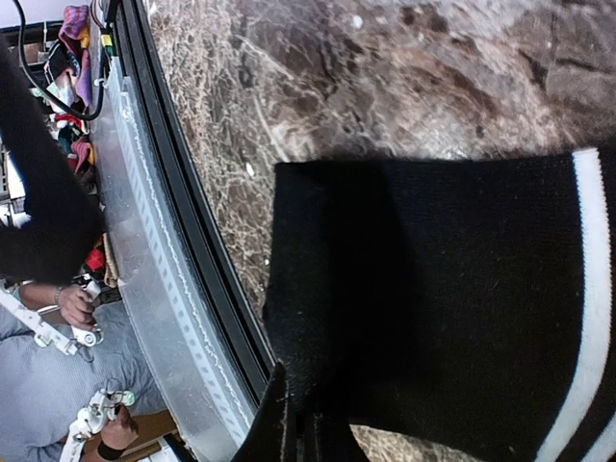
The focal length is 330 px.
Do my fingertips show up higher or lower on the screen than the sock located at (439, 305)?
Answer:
Lower.
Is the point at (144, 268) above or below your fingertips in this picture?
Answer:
Above.
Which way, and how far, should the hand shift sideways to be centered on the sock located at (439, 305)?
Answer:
Right 3.1 centimetres.
